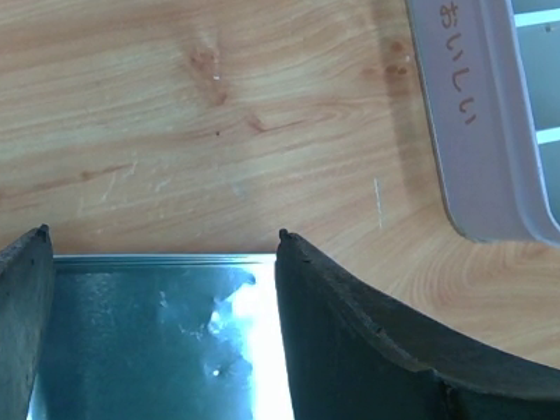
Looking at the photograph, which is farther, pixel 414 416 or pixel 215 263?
pixel 215 263

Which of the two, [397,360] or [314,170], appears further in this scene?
[314,170]

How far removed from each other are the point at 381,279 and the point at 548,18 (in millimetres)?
124

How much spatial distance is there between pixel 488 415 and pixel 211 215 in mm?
202

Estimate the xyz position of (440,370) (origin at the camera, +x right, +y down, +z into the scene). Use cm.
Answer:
(1.8, 1.9, 7.6)

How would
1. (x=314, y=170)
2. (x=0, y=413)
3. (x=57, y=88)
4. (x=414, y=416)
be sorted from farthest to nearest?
(x=314, y=170)
(x=57, y=88)
(x=0, y=413)
(x=414, y=416)

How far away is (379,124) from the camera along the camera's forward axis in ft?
0.928

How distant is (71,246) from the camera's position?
23.3cm

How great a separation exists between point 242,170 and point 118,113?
58 millimetres

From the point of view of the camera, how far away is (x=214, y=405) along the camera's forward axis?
25.1cm

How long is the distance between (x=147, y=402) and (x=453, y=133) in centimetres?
17.3

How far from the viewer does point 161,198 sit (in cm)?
24.7

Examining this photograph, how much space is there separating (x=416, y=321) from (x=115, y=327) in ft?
0.546

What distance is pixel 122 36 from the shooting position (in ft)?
0.794

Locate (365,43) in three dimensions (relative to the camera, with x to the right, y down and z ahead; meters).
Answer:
(0.037, -0.076, 0.281)

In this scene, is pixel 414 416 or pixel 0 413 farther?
pixel 0 413

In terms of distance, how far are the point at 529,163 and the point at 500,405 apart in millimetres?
201

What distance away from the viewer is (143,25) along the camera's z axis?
0.245 m

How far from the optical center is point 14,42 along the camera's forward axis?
0.742 ft

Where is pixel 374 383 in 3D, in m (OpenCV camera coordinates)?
(0.012, 0.023, 0.085)

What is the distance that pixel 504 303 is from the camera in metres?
0.303

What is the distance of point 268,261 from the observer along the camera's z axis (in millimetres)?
260

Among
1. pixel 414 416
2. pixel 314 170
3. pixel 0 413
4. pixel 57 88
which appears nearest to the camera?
pixel 414 416
